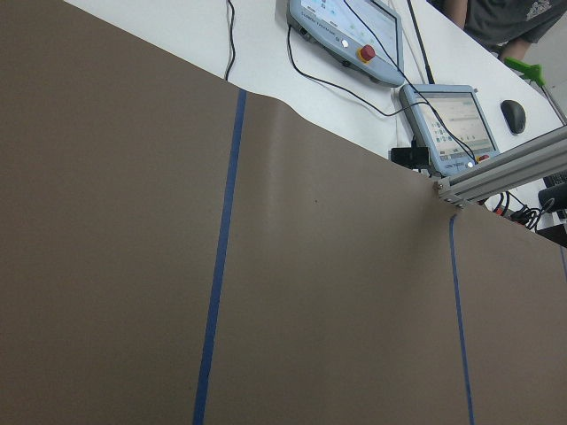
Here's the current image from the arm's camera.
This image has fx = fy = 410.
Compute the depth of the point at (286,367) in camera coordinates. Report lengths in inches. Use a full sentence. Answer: The point at (286,367) has a depth from the camera of 16.6 in.
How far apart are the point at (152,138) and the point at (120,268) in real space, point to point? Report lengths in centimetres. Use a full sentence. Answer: The direct distance between the point at (152,138) and the point at (120,268) works out to 13.8 cm.
